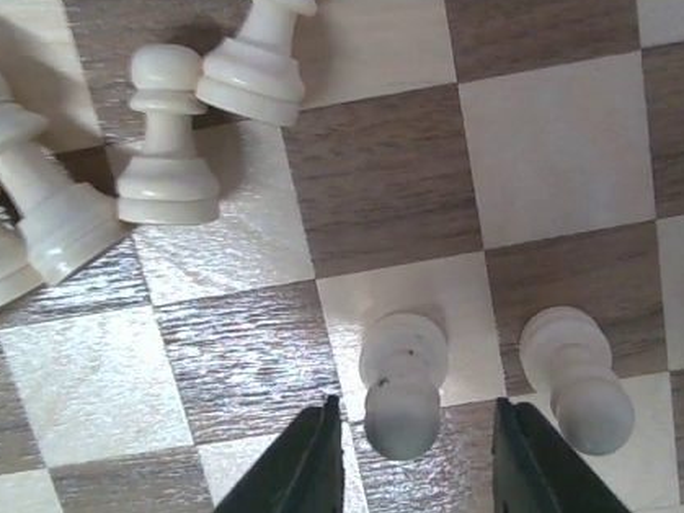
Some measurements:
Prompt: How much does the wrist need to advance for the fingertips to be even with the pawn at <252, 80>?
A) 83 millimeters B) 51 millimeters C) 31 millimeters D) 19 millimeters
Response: D) 19 millimeters

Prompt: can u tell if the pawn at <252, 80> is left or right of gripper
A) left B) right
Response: A) left

